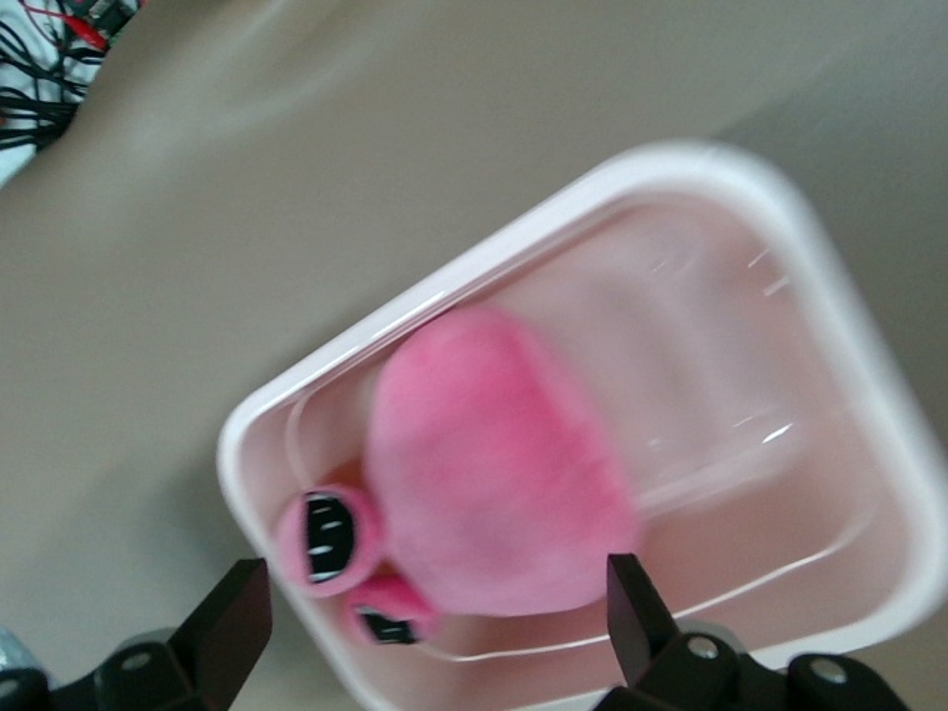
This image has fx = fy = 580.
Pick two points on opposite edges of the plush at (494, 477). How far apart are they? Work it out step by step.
Physical size ≈ 19.8 cm
Edges: (385, 641), (568, 368)
Apparent size = √((568 − 385)² + (641 − 368)²) = 329 px
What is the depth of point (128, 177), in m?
0.470
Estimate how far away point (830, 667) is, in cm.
9.4
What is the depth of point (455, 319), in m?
0.313
